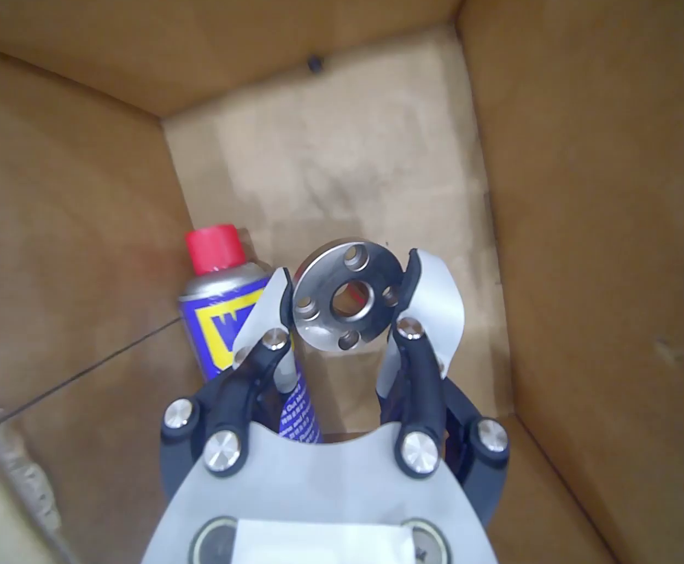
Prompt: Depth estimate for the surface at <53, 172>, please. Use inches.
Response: 4.2 in

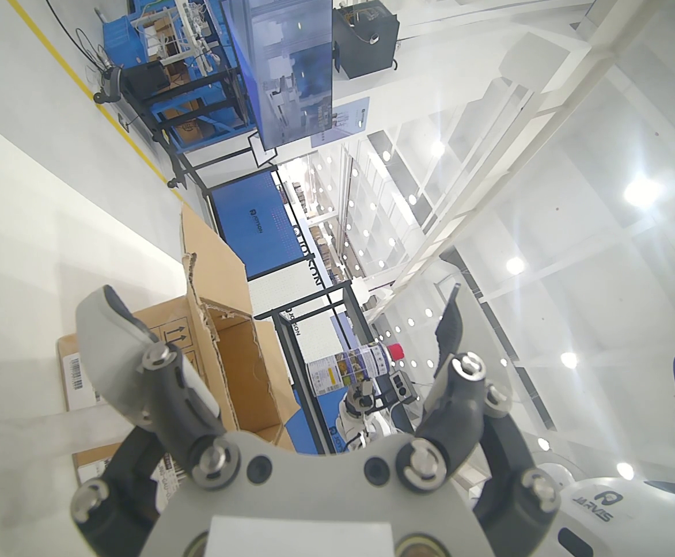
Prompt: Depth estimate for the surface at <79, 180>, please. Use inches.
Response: 52.5 in

